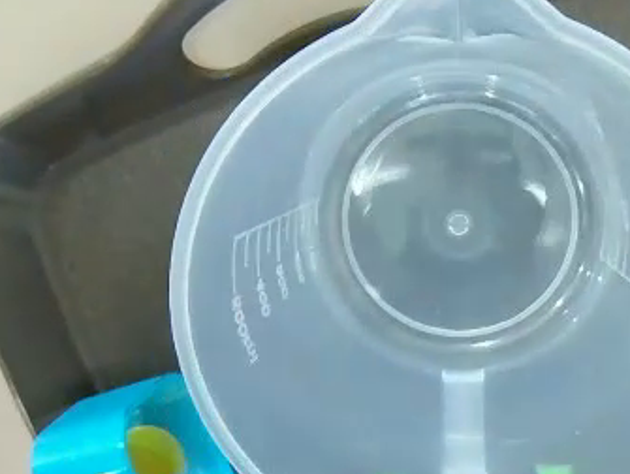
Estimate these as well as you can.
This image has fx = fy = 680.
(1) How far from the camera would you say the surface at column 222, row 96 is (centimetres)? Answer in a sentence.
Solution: It's 22.2 cm away.
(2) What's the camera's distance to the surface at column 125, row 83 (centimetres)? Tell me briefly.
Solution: 21.1 cm from the camera.
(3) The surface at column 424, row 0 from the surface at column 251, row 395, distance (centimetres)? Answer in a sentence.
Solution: They're about 7.4 cm apart.
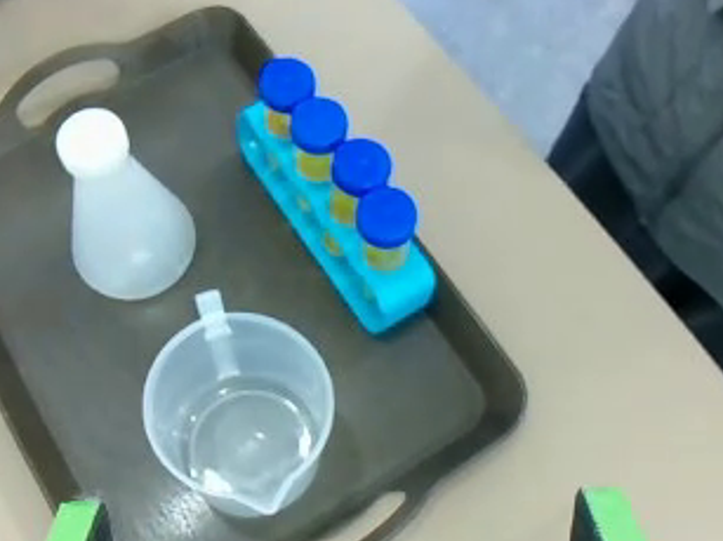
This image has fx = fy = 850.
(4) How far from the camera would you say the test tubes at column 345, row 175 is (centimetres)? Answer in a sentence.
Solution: It's 47.5 cm away.
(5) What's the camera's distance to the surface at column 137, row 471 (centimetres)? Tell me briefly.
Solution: 51.0 cm from the camera.
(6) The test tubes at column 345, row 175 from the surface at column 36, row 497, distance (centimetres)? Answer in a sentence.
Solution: They're about 28.0 cm apart.
